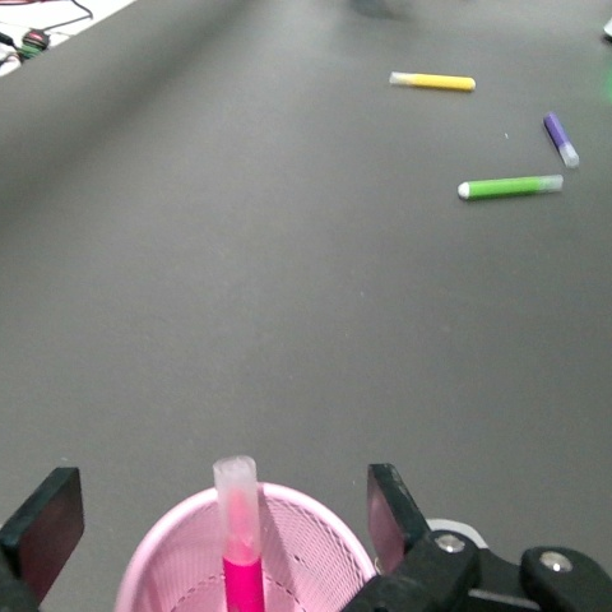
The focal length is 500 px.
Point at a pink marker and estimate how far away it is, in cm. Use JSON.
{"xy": [235, 472], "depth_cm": 20.0}
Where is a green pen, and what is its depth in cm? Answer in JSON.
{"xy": [524, 185], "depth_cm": 54.4}
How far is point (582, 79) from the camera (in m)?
0.829
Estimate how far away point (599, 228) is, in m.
0.513
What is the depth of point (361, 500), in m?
0.289
